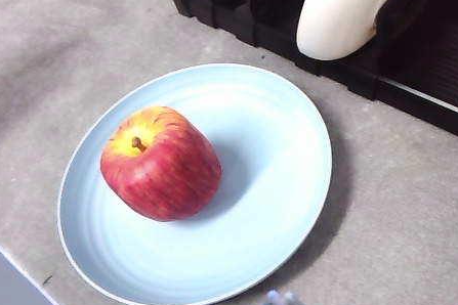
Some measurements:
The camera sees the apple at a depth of 0.28m.
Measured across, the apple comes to 0.07m.
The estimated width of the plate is 0.20m.
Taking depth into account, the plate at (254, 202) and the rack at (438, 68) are 0.17m apart.
